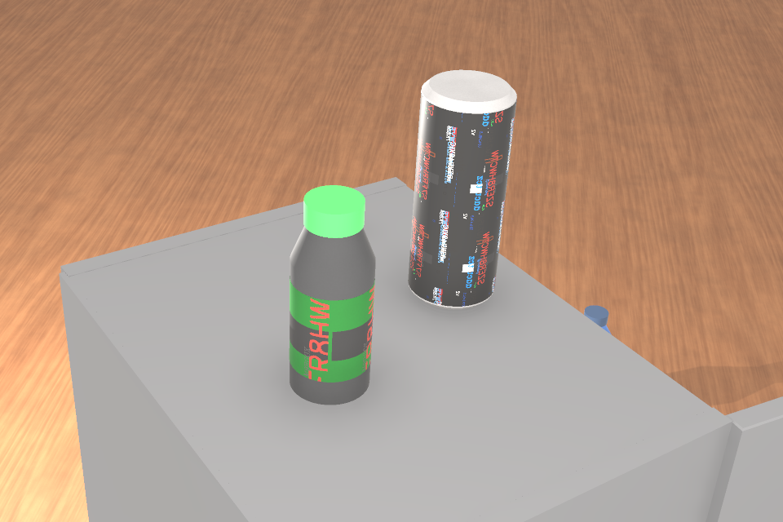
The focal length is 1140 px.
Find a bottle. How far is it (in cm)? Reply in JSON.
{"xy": [331, 298], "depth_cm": 56.0}
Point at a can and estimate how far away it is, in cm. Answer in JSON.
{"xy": [460, 187], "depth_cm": 63.0}
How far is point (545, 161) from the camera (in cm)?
212.0
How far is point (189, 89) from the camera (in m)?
2.320
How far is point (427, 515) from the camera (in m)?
0.530
